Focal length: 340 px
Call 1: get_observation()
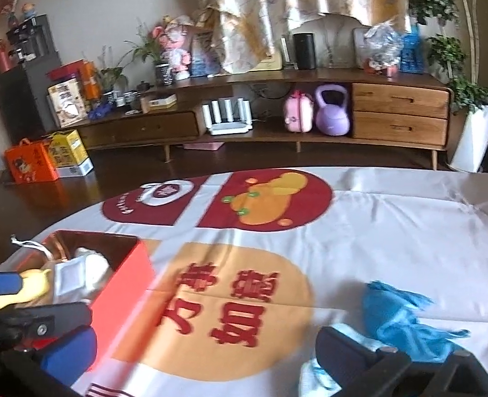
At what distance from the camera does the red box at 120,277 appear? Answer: about 0.38 m
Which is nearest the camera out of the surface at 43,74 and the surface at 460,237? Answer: the surface at 460,237
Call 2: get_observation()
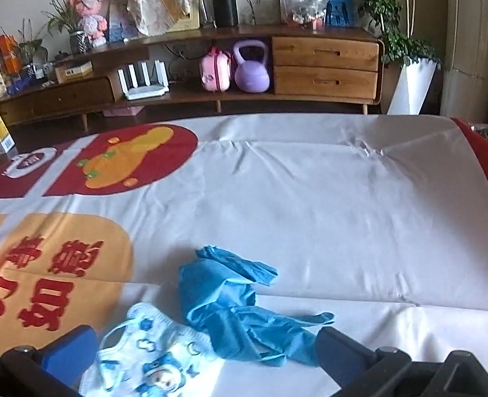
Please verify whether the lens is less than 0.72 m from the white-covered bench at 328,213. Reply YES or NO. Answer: YES
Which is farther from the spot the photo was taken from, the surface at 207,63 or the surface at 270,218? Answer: the surface at 207,63
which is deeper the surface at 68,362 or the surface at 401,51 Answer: the surface at 401,51
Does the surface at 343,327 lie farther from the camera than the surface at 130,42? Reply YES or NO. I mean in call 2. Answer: NO
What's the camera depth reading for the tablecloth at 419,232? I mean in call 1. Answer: about 0.48 m
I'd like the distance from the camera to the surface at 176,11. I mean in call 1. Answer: about 1.86 m
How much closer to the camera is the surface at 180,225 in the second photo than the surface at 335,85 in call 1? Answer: 1.26 m
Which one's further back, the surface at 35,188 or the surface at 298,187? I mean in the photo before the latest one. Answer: the surface at 35,188
